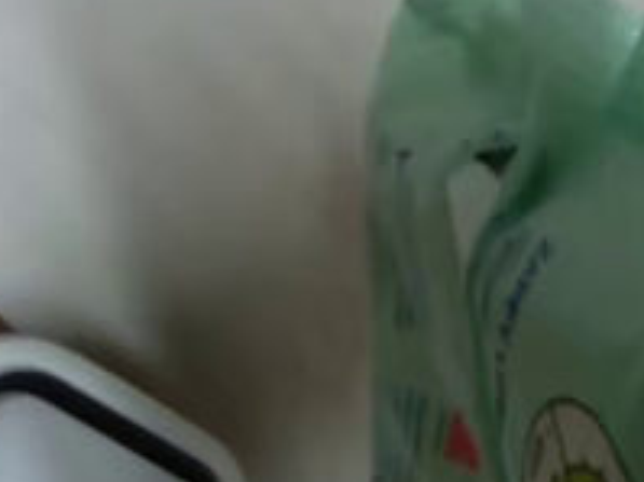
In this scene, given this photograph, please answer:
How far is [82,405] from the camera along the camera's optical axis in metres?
0.285

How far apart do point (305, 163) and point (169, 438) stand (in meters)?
0.081

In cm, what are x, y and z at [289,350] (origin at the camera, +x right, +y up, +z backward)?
(-0.8, -3.3, -32.9)

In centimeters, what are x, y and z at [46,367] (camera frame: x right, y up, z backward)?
(-6.4, -3.1, -28.3)

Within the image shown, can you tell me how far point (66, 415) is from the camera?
0.929 feet

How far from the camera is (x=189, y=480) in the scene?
0.965 feet

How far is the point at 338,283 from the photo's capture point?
30.3 cm

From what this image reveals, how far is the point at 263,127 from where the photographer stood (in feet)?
0.900

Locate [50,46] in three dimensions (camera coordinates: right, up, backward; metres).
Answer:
(-0.065, 0.049, -0.286)

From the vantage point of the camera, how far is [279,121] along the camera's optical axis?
0.889ft

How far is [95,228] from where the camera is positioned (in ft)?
1.066

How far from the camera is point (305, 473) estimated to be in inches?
14.49

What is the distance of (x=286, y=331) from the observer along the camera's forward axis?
32.4 cm
